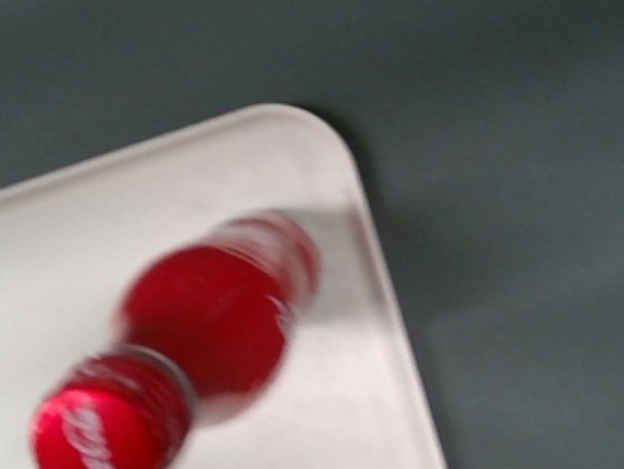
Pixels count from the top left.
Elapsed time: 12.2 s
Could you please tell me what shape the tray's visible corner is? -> It is rounded.
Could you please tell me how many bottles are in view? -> Just one bottle.
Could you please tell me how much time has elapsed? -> The elapsed time is 12.2 seconds.
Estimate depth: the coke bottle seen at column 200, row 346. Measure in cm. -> 17 cm.
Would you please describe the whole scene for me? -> A clear bottle with a red label and a red cap is on a white tray with a raised rim. The tray rests on a plain, dark grey-green surface. The picture is somewhat blurry, and part of the tray is out of view.
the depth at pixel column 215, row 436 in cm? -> 32 cm.
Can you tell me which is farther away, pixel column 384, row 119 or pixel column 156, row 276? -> Pixel column 384, row 119.
